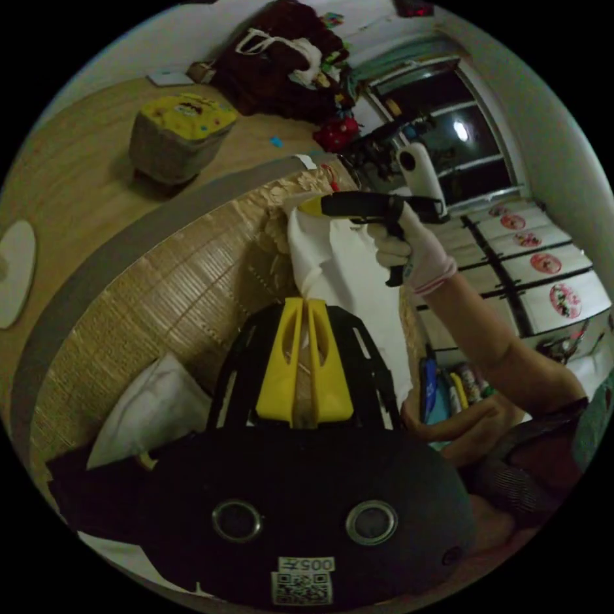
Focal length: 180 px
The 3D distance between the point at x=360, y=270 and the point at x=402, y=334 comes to 53 cm.
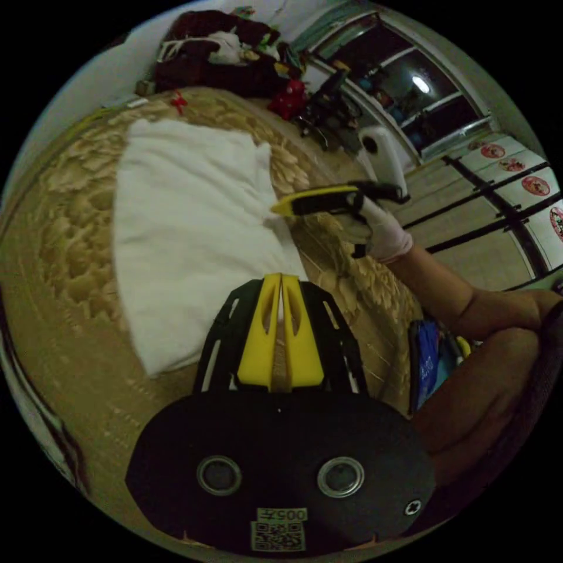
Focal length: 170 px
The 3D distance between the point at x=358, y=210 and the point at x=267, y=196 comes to 22 cm.
